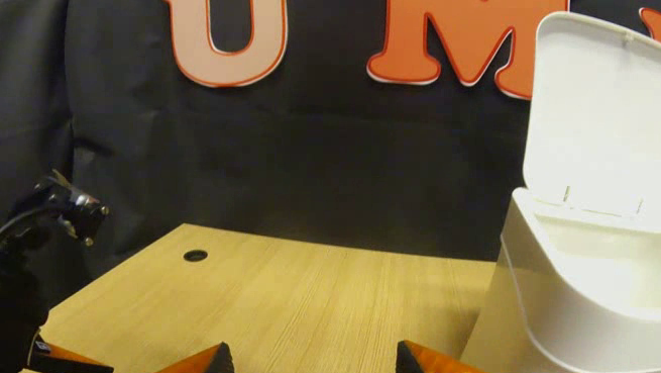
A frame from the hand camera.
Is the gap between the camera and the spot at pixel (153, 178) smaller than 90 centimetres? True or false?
true
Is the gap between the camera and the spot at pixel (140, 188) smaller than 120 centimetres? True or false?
true
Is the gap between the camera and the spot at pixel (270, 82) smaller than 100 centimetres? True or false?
true
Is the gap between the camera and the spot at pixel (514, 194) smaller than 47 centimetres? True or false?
true
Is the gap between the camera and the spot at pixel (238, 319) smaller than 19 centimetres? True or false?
false
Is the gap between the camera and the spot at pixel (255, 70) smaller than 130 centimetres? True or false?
true
